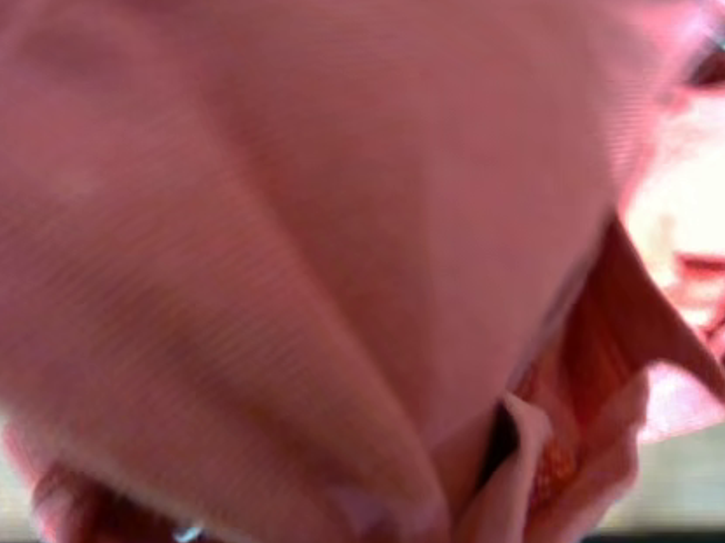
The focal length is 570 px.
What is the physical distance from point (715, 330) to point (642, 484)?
140mm

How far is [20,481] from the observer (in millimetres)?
296

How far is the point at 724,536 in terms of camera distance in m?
0.389

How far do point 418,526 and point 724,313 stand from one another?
245 millimetres

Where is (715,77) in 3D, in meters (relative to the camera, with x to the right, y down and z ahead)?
(0.125, -0.069, 0.189)

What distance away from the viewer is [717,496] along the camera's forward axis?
359mm

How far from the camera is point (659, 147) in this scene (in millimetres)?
204

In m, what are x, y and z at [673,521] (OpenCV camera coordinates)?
(0.220, 0.177, 0.376)

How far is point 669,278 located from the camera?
240 millimetres

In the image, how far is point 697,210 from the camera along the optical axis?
0.221 meters

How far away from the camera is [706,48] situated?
183 mm

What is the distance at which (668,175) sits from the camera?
0.693 ft

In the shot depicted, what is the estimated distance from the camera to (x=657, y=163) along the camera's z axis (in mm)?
208

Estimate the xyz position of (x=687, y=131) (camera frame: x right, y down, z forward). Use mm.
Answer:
(121, -53, 201)
